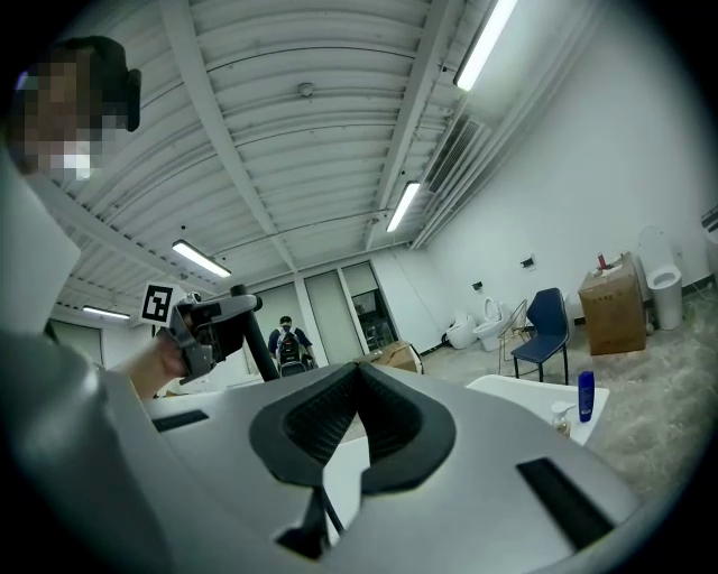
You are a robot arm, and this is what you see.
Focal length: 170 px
Checking: how far is the spot at column 373, row 140 from my camera right now? Answer in a sentence.
From the lens, the spot at column 373, row 140 is about 1.52 m away.

Estimate how far from the lens the spot at column 411, row 338 is. Answer in a sentence.
The camera sees the spot at column 411, row 338 at a depth of 3.50 m.

Depth reading at the spot at column 469, row 159? Answer in a sentence.
The image puts the spot at column 469, row 159 at a depth of 1.72 m.

Work out whether the spot at column 398, row 285 or the spot at column 512, row 346 is the more distant one. Answer in a sentence.
Between the spot at column 398, row 285 and the spot at column 512, row 346, the greater distance from the camera belongs to the spot at column 398, row 285.

Work out how far the spot at column 313, row 172 is from the camera's viewpoint. Answer in a sentence.
The image puts the spot at column 313, row 172 at a depth of 1.69 m.

what's the real distance the spot at column 411, row 338 to the spot at column 512, row 346
Answer in a sentence.
The segment joining the spot at column 411, row 338 and the spot at column 512, row 346 has a length of 1.96 m.

